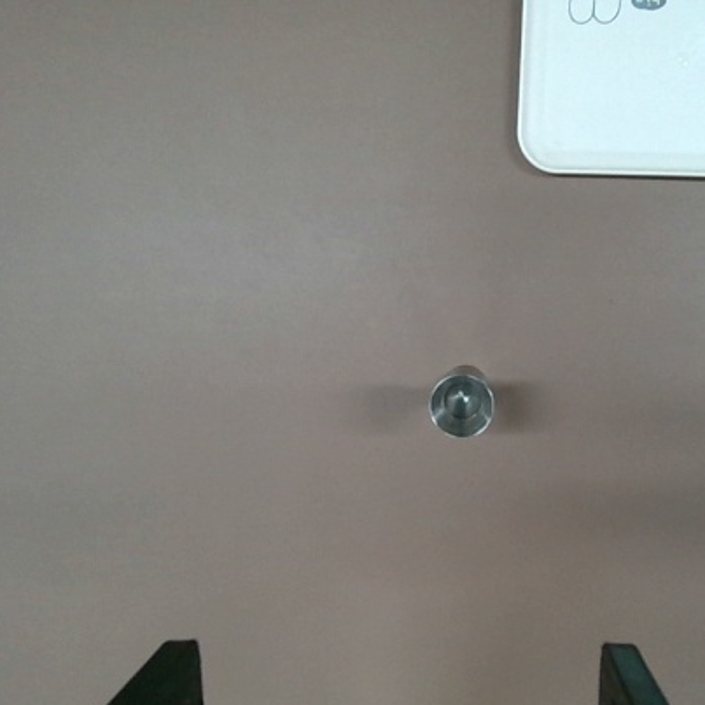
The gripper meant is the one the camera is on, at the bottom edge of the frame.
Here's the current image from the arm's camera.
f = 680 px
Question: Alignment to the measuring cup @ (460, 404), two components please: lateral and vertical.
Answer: Right by 23 millimeters, then up by 49 millimeters.

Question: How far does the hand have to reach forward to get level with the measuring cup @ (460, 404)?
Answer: 349 millimeters.

